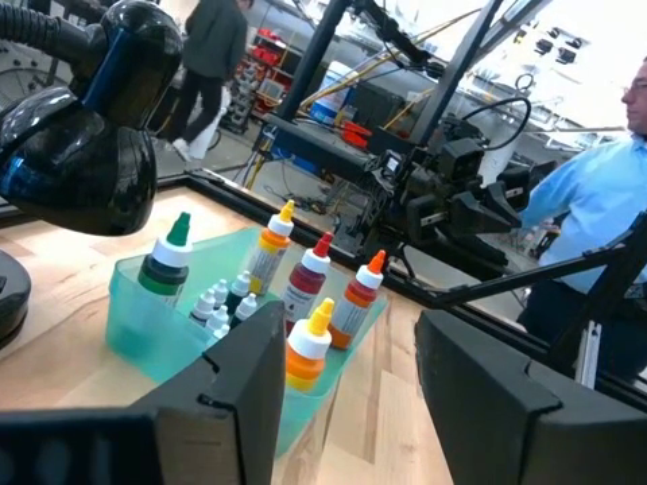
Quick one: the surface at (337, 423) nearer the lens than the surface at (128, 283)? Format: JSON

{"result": false}

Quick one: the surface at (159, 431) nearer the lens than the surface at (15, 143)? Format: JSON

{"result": true}

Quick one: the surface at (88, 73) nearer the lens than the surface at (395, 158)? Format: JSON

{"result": true}

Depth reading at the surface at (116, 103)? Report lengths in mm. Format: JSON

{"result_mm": 299}

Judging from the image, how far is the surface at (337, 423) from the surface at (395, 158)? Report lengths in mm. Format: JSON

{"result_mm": 493}

